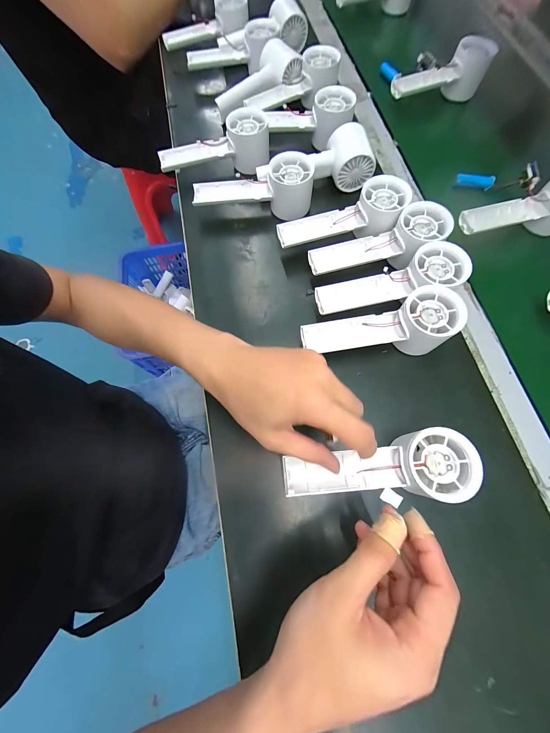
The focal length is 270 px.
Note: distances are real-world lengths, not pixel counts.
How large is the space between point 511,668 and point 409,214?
0.432 meters

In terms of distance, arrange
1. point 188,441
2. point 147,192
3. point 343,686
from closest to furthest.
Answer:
point 343,686 < point 188,441 < point 147,192

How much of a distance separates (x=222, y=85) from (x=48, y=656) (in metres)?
1.129

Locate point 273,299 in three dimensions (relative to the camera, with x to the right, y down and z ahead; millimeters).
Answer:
(-2, -83, 335)

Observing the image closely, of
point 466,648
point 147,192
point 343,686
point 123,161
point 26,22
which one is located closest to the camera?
point 343,686

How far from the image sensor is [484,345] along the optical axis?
0.312 m

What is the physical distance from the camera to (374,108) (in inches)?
18.02

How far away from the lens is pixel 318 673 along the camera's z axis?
14.2 centimetres

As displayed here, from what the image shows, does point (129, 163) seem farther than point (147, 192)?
No

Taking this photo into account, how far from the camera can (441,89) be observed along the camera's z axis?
45.3 cm

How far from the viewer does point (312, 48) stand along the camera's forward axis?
41.4cm

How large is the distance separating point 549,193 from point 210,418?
496 millimetres

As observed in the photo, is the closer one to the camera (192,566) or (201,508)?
(201,508)

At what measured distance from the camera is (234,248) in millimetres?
363

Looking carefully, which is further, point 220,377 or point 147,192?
point 147,192

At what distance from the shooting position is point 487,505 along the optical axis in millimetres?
262

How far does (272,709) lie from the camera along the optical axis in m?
0.145

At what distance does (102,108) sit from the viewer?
623mm

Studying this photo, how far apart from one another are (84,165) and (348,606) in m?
2.127

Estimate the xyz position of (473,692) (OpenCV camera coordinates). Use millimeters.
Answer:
(158, 260, 215)

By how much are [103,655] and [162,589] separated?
0.452 ft

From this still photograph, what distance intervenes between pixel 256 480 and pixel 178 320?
17.8cm

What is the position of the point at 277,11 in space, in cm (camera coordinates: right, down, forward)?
(0.5, -61.7, 46.9)
